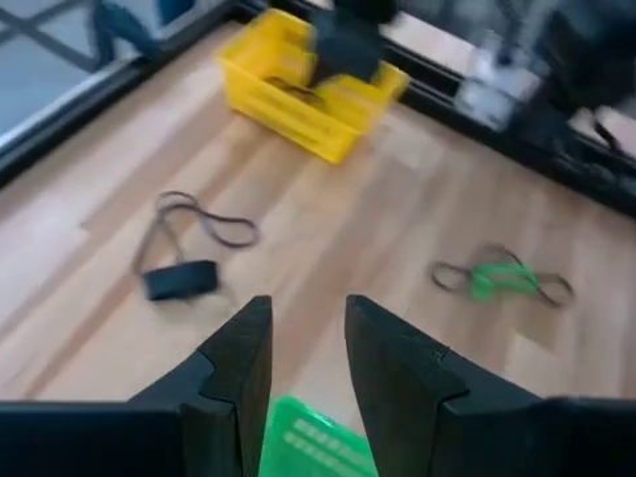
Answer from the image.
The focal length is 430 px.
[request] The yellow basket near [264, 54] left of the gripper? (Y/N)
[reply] Y.
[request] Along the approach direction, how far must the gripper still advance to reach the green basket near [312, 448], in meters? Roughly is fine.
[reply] 0.10 m.
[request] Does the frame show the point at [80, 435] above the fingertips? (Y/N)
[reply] N.
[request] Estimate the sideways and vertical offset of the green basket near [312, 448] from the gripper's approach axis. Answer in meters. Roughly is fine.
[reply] 0.01 m to the right; 0.15 m down.
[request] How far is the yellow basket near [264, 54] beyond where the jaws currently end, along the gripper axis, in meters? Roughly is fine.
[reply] 0.39 m.
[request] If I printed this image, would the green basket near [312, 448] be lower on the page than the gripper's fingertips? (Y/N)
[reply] Y.
